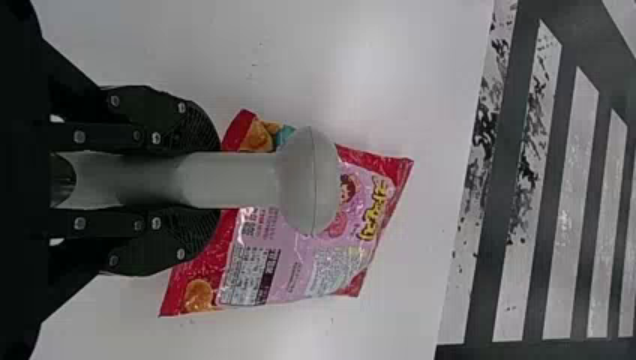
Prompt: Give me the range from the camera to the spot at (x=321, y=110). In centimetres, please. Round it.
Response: 38 cm.

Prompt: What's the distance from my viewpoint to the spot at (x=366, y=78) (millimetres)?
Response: 415 mm.

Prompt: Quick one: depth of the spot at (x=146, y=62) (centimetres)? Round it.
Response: 27 cm.

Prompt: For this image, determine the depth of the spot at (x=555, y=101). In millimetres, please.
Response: 2513 mm.

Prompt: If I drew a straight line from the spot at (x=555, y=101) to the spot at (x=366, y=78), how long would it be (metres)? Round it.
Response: 2.78 m.

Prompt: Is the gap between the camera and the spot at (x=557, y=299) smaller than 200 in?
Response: Yes.

